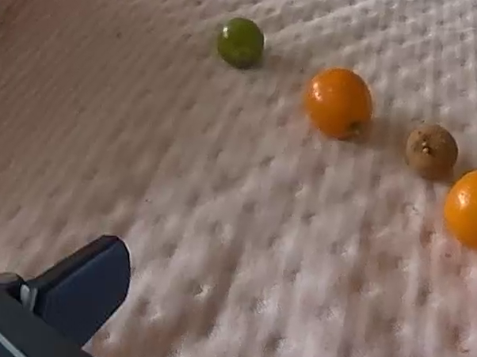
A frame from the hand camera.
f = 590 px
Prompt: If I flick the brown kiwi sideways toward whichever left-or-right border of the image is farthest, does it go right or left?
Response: Left.

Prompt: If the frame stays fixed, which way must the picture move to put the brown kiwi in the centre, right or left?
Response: Left.

